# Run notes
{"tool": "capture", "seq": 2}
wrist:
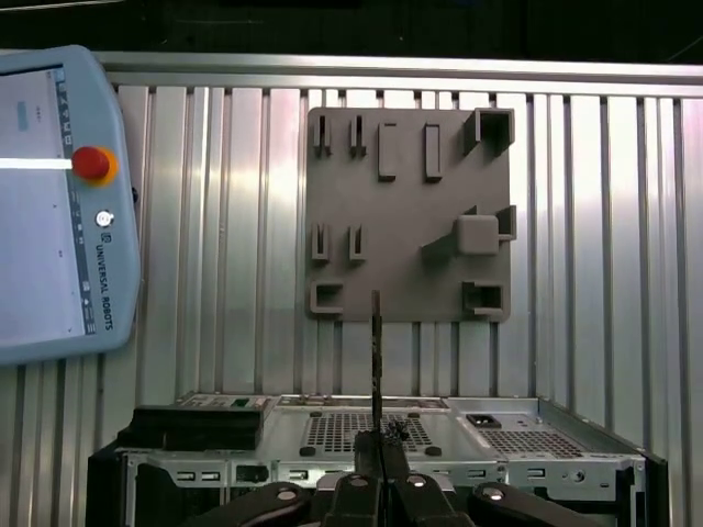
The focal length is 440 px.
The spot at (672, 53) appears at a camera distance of 132.0 centimetres.
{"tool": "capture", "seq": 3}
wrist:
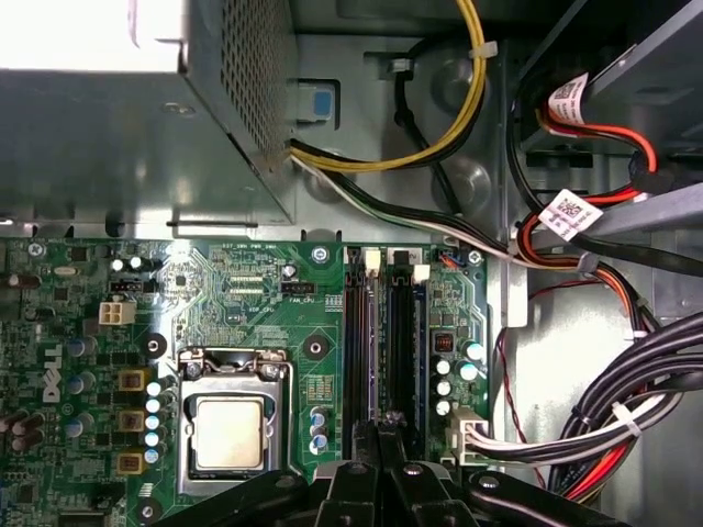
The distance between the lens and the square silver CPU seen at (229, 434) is 19.4 centimetres.
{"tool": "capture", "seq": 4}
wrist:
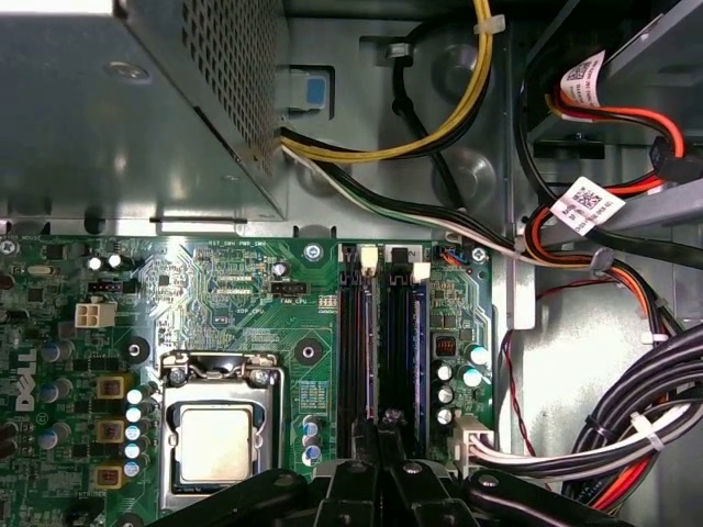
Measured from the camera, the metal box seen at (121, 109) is 7.7 centimetres away.
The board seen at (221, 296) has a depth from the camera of 18.9 centimetres.
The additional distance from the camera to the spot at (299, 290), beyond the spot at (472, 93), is 4.7 centimetres.
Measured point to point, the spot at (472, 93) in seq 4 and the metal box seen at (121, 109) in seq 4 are 10.7 centimetres apart.
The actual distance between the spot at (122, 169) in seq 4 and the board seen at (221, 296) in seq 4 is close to 8.2 centimetres.
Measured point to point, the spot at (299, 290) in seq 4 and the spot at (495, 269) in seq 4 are 9.0 centimetres apart.
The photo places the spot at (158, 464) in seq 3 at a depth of 19.7 centimetres.
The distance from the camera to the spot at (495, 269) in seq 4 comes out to 19.9 centimetres.
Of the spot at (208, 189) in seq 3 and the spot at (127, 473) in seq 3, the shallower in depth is the spot at (208, 189) in seq 3.
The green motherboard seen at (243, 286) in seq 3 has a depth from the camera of 20.3 centimetres.
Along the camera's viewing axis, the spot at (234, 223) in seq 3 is 20.7 centimetres out.
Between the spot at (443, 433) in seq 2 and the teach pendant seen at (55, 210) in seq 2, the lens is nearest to the spot at (443, 433) in seq 2.
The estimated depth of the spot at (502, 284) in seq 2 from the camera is 40.0 centimetres.
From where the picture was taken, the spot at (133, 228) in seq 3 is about 20.8 centimetres away.
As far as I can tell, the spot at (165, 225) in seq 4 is 19.5 centimetres from the camera.
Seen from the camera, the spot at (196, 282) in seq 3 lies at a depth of 20.3 centimetres.
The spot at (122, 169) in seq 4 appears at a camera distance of 11.8 centimetres.
